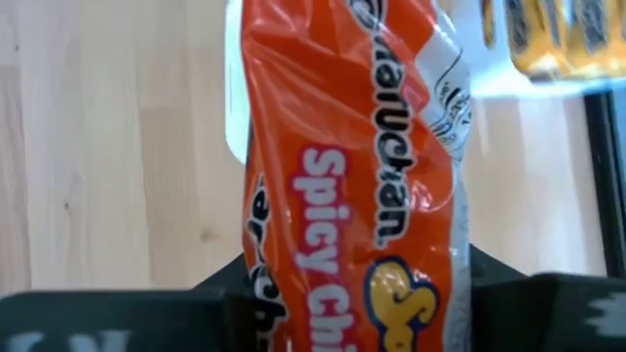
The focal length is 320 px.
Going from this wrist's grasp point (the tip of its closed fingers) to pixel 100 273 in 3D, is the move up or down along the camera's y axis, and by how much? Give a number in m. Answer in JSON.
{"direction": "down", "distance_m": 0.070}

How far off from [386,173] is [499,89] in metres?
0.341

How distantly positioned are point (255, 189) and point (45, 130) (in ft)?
1.016

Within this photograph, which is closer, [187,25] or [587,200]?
[187,25]

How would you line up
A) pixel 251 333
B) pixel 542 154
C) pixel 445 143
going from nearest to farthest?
1. pixel 251 333
2. pixel 445 143
3. pixel 542 154

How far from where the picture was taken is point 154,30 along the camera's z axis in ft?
0.994

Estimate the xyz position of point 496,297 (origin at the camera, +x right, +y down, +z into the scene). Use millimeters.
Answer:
(30, 20, 52)

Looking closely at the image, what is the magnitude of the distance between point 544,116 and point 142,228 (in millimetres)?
468

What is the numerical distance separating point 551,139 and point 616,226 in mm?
131

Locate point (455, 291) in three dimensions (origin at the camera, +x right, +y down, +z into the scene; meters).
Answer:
(0.028, 0.023, 0.061)

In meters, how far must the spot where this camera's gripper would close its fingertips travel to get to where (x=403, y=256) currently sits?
0.051

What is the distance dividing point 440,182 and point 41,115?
0.344 metres

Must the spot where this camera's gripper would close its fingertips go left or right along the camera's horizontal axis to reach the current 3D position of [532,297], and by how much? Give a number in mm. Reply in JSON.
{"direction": "right", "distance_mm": 20}

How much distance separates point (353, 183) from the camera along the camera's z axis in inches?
2.37

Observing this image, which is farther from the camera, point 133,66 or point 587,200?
point 587,200

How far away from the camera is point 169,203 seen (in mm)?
295

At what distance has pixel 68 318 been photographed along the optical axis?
0.120ft

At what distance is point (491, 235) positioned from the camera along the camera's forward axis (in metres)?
0.362

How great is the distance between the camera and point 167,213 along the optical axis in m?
0.294

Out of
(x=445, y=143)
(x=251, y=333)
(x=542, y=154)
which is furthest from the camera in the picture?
(x=542, y=154)

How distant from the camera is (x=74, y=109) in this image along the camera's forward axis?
0.931 feet

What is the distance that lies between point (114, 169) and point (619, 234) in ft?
1.854

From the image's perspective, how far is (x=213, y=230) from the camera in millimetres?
301

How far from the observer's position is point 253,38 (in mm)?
65

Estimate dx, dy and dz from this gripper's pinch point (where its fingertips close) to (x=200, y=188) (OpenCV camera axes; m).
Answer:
(-0.115, -0.005, 0.192)

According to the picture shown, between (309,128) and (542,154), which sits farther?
(542,154)

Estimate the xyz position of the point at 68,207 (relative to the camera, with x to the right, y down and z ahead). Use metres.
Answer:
(-0.212, 0.030, 0.277)
